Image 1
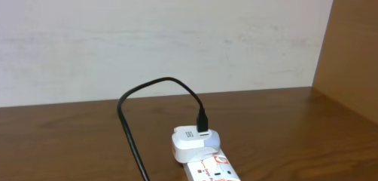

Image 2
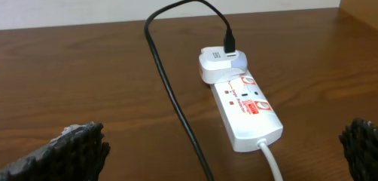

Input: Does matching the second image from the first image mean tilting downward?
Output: yes
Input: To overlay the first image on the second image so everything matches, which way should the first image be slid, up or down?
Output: up
